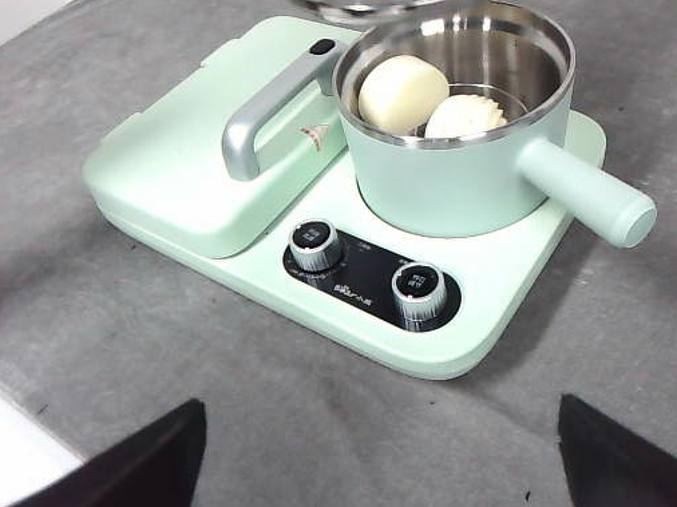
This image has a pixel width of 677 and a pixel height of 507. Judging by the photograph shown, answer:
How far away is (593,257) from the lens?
0.439 meters

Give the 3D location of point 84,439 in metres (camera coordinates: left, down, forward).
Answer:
(0.174, 0.128, 0.427)

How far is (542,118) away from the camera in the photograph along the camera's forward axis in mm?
351

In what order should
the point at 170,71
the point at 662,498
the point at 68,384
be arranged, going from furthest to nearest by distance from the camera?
the point at 170,71 → the point at 68,384 → the point at 662,498

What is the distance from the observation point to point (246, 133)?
1.387 ft

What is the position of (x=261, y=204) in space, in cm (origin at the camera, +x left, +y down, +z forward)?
(5.5, -3.5, 43.6)

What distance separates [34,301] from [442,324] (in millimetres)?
357

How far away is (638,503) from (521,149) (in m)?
0.294

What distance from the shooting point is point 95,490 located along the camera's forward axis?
0.286 feet

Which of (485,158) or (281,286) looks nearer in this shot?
(485,158)

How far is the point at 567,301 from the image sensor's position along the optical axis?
41.9cm

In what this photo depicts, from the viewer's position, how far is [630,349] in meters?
0.385

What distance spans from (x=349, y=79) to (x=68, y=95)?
1.524ft

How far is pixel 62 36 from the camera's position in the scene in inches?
33.65

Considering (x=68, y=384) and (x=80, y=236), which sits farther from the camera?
(x=80, y=236)

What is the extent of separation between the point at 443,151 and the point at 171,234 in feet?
0.680

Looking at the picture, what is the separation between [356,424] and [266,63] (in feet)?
1.044

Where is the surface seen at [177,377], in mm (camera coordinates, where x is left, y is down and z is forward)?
(116, 91, 445)

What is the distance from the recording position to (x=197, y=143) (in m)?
0.477

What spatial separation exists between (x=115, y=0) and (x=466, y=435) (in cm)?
81.5

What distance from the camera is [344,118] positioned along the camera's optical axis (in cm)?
38.4

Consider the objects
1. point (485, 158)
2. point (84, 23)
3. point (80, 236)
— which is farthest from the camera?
point (84, 23)

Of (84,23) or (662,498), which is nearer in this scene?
(662,498)
